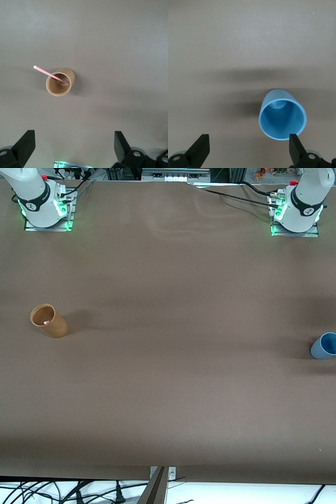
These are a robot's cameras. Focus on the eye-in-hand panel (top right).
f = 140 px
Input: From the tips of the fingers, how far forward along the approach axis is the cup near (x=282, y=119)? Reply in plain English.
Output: Approximately 14.1 cm.
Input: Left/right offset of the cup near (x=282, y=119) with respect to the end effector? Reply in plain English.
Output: It comes to 6.6 cm to the right.
